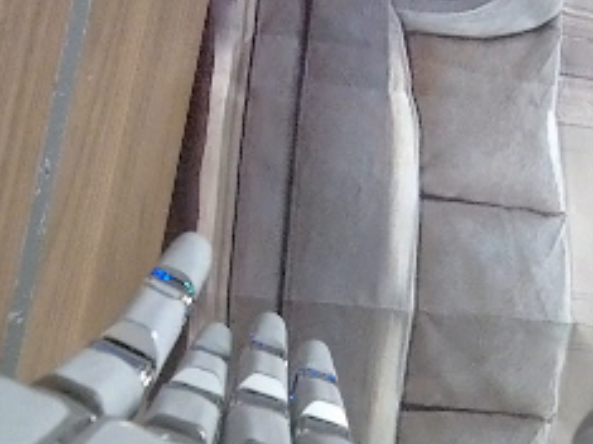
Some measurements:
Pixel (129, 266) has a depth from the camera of 17.0 inches.
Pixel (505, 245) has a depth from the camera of 20.4 inches.
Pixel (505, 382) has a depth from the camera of 19.8 inches.
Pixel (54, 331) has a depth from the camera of 12.2 inches.
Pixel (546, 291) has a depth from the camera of 19.9 inches.
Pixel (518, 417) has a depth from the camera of 19.9 inches.
